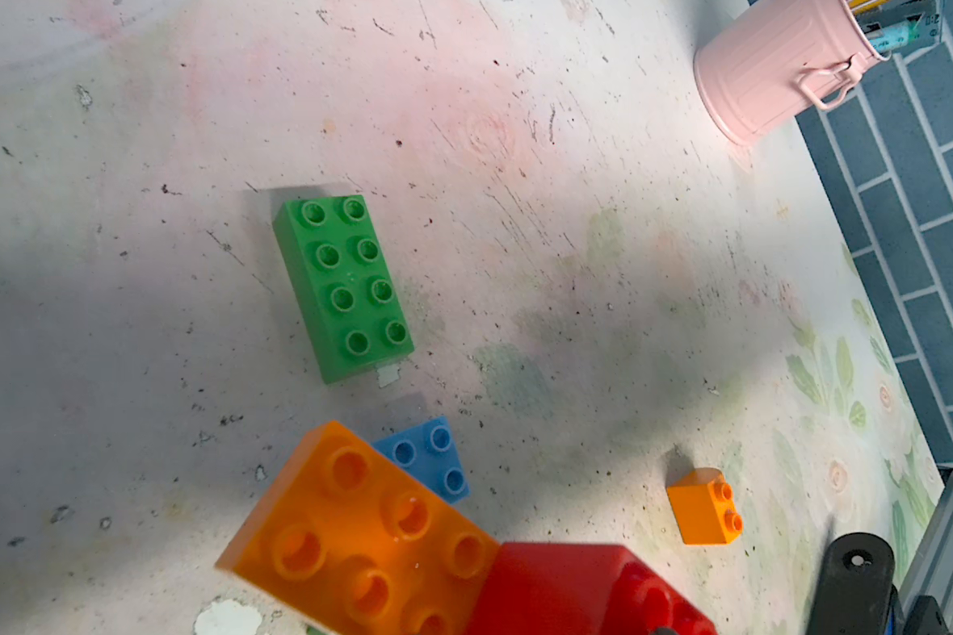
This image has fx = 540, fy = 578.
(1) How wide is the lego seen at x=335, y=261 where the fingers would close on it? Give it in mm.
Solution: 35 millimetres
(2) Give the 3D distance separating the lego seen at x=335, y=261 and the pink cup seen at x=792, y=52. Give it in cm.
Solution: 37.7 centimetres
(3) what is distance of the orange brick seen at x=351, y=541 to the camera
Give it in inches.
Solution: 4.1 inches
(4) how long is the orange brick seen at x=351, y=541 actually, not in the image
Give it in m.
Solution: 0.046 metres
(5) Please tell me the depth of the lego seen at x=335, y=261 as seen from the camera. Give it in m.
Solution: 0.203 metres
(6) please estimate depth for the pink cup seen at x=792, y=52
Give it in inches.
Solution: 16.0 inches
